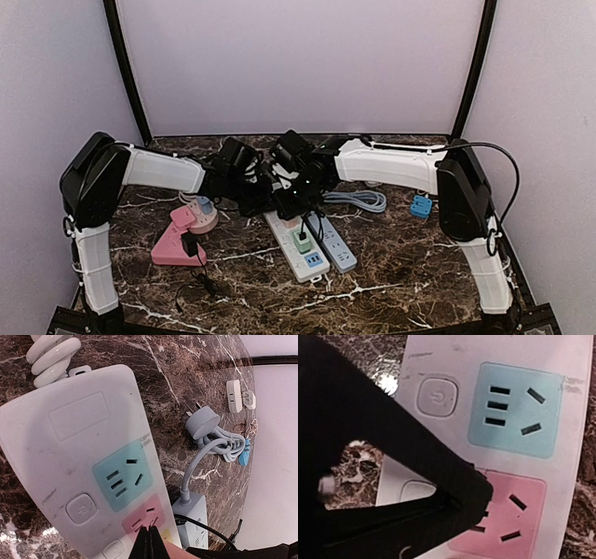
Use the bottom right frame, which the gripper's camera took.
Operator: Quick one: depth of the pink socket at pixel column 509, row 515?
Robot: 11.8 cm
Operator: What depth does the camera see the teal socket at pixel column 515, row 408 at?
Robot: 11.7 cm
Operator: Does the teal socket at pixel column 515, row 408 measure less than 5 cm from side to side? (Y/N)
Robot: Y
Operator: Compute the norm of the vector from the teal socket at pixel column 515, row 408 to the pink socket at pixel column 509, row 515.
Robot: 4.1 cm
